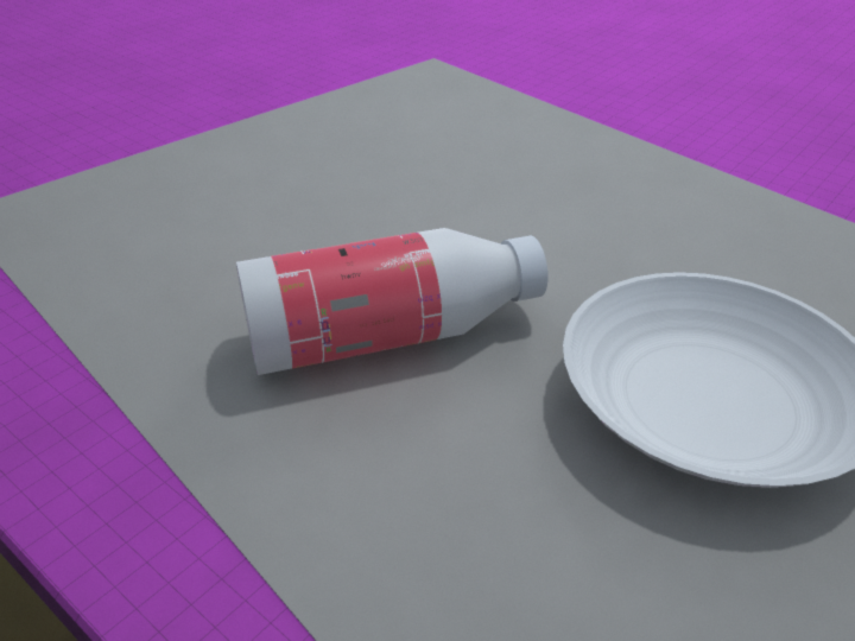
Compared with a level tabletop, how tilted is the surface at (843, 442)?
42 deg
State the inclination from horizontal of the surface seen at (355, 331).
86 deg
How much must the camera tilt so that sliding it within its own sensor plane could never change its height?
52 deg
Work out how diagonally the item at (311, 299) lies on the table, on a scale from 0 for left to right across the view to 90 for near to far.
18 deg
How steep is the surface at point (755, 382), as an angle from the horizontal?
0 deg
